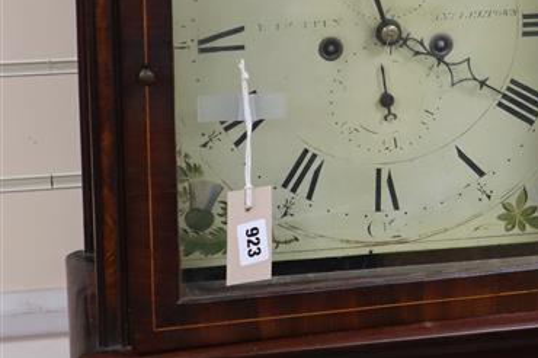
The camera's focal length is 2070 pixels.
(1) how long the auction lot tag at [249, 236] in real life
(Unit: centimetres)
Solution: 6.6 centimetres.
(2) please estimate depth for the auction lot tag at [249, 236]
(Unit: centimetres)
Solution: 145.2 centimetres.
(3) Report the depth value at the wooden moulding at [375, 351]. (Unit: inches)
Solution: 57.9 inches.
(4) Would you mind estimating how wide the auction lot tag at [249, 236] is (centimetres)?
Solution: 3.0 centimetres.
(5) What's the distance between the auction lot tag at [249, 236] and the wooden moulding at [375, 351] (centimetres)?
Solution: 12.3 centimetres.
